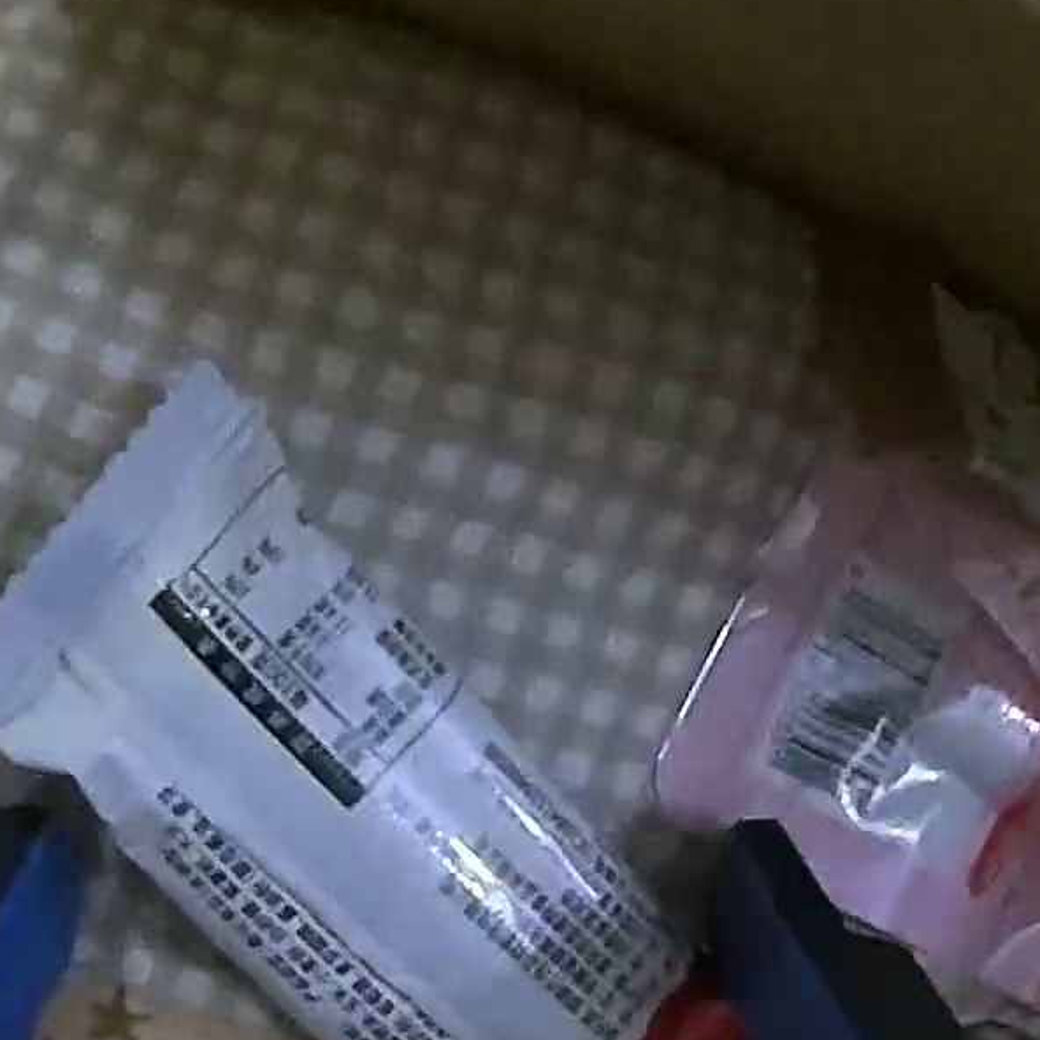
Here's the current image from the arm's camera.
The estimated width of the white bar wrapper at (188, 650) is 3.6 cm.
Checking the pink packet at (1009, 770) against the white bar wrapper at (188, 650), the one with less depth is the white bar wrapper.
